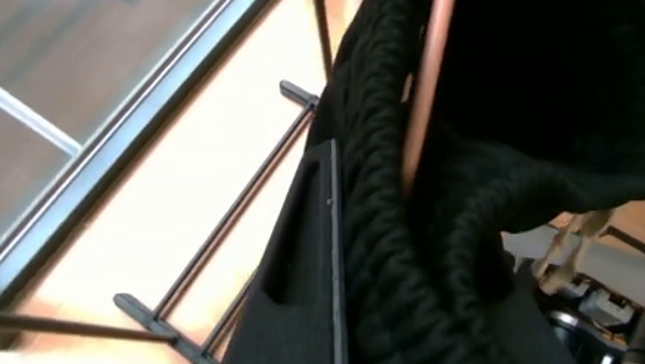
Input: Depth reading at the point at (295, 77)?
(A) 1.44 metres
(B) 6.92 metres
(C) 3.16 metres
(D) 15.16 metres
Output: A
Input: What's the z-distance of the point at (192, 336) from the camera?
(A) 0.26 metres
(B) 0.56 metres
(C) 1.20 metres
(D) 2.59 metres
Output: C
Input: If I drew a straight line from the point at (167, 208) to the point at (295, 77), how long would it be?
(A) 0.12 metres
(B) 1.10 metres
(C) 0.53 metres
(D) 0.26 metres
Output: C
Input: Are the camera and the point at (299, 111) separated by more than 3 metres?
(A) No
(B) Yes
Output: A
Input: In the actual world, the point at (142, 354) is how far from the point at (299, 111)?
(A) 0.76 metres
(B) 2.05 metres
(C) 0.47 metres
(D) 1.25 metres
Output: A
